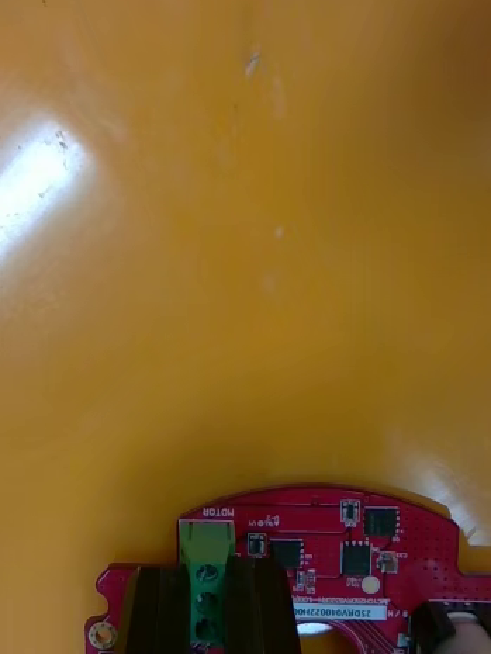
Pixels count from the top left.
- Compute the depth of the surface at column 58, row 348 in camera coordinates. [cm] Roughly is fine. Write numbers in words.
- ten centimetres
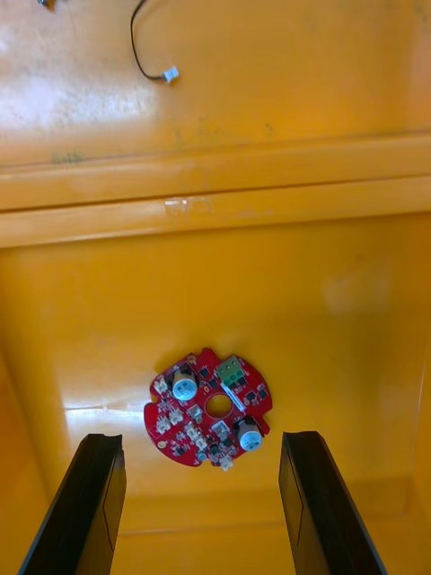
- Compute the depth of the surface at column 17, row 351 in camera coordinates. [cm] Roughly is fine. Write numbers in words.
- twenty-five centimetres
